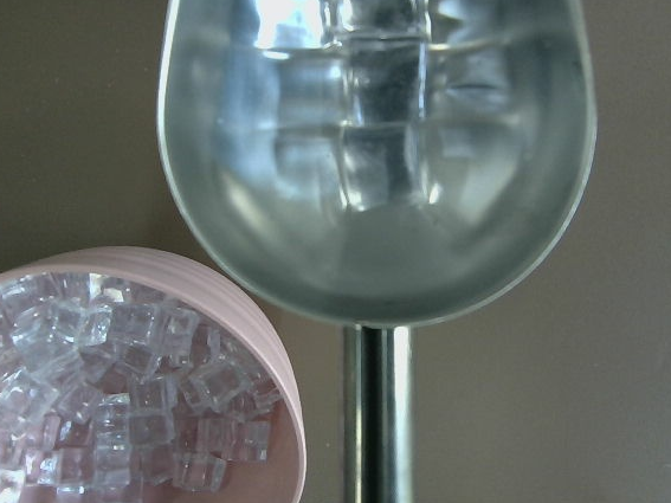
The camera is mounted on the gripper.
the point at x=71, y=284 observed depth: 25.2 centimetres.
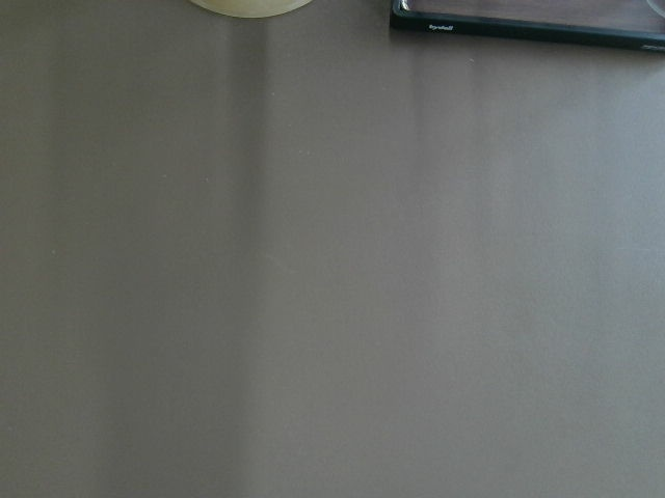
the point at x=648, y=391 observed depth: 32.0 centimetres.
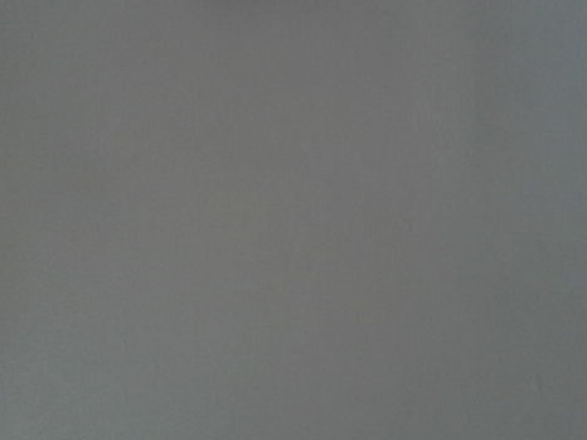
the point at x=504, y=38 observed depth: 31.1 centimetres.
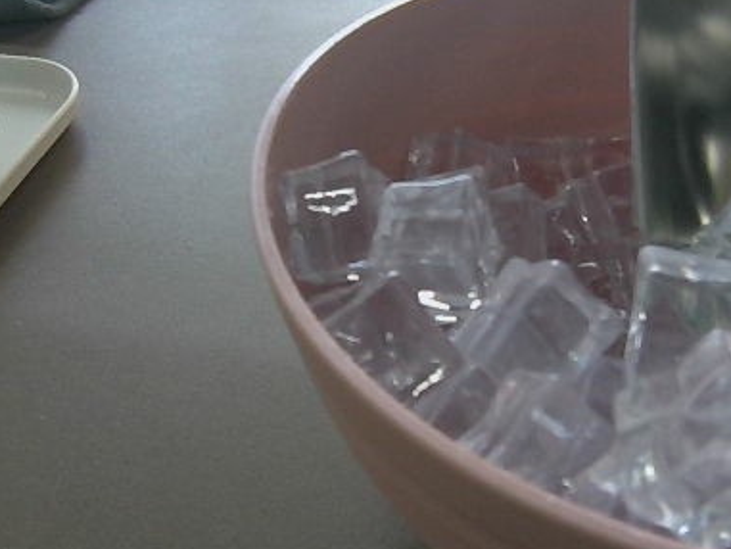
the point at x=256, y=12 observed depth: 45.4 centimetres.
